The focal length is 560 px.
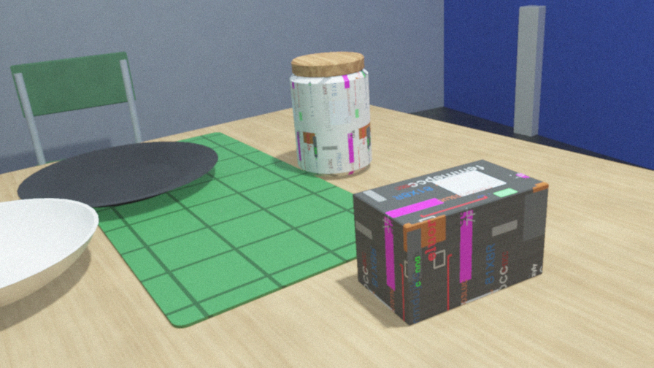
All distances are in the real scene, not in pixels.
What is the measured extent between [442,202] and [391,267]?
2.15 inches

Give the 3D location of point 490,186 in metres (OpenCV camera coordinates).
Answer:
(0.114, 0.002, 0.393)

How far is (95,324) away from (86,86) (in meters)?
2.05

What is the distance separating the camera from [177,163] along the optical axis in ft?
2.30

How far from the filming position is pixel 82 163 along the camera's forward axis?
2.329 feet

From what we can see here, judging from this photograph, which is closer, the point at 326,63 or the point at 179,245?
the point at 179,245

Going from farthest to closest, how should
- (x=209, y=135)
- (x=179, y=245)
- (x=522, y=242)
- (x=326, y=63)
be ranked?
(x=209, y=135)
(x=326, y=63)
(x=179, y=245)
(x=522, y=242)

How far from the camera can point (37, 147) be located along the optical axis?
2.21 m

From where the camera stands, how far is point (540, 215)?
0.40 metres

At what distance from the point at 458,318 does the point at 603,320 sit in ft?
0.30

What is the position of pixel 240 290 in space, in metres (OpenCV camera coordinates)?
(-0.065, 0.080, 0.423)

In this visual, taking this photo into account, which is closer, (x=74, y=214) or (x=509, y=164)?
(x=74, y=214)

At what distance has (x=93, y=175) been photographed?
690 mm

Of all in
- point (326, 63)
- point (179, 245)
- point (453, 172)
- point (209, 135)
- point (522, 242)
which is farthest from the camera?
point (209, 135)

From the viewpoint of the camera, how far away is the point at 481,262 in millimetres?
383

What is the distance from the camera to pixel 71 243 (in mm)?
495

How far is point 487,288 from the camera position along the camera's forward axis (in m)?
0.39

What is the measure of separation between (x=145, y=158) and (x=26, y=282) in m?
0.35

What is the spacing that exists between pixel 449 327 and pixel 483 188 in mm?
98

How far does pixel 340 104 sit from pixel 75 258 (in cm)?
30.1

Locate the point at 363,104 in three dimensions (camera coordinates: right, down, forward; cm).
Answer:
(4.0, -8.7, 61.8)

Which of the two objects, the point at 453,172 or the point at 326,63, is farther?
the point at 326,63

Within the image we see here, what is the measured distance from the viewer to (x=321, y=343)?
0.36 metres
